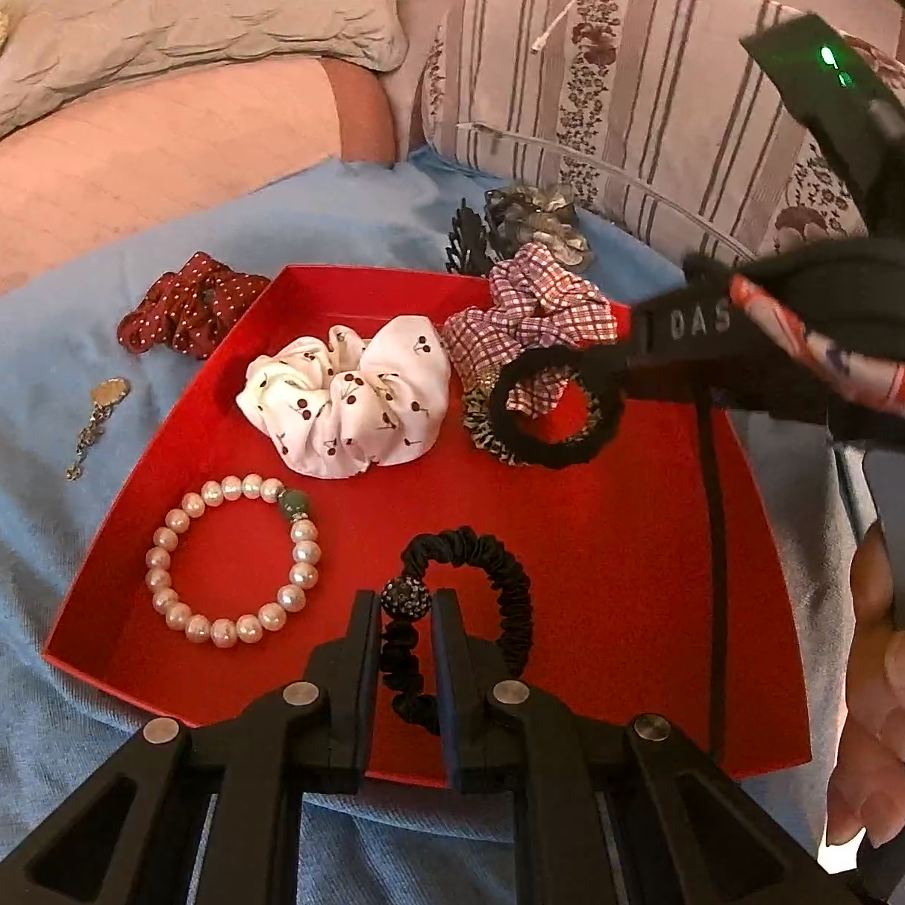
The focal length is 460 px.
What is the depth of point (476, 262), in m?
0.265
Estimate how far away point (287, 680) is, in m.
0.133
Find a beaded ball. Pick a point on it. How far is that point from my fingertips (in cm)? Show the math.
Where the fingertips would meet: at (406, 604), depth ~ 13.1 cm
Beaded ball: at (404, 597), depth ~ 11.8 cm
Ahead = object depth - fingertip depth = 11.8 - 13.1 = -1.3 cm
Right of the fingertips ~ -0.1 cm
Down from the fingertips ~ -0.5 cm
Distance = sqrt(ahead**2 + right**2 + down**2) = sqrt((-1.3)**2 + (-0.1)**2 + (-0.5)**2) = 1.4 cm
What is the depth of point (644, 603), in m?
0.153
